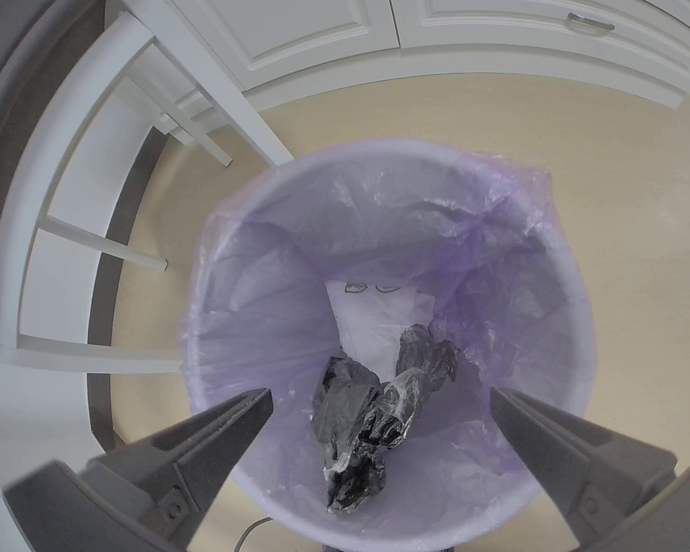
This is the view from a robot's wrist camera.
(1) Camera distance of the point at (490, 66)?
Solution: 357 millimeters.
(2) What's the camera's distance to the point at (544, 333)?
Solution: 88 millimeters.
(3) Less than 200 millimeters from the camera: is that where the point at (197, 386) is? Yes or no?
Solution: Yes.
